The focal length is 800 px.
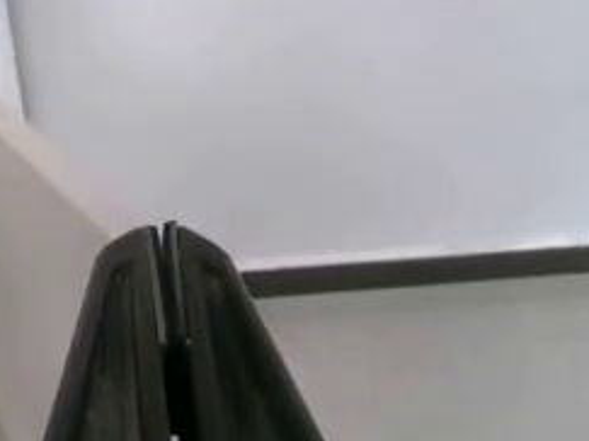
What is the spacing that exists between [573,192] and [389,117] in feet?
1.002

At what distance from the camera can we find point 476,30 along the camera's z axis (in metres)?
0.826

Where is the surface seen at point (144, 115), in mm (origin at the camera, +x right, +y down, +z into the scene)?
(-158, -111, 829)

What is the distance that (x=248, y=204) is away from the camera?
990 mm

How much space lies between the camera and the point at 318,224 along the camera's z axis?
1.049m

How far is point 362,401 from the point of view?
3.547 ft

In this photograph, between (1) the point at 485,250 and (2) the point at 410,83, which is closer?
(2) the point at 410,83

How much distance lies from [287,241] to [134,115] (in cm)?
31.8

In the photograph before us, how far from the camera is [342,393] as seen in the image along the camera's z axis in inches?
42.55

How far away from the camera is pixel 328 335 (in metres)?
1.121

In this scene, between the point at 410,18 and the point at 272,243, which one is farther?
the point at 272,243

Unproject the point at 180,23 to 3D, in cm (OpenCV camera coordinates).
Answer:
(-10.7, -18.1, 74.2)

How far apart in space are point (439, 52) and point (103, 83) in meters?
0.329

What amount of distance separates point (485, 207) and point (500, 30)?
0.982 feet

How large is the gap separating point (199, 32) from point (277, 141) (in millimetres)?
184

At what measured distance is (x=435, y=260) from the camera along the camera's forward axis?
115.5 cm

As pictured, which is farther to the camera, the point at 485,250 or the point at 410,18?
the point at 485,250

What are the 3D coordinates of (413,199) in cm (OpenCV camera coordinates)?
(13.7, -2.3, 103.8)

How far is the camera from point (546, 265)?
1.203 meters

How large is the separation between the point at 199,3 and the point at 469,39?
267mm

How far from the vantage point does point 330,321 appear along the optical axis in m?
1.134
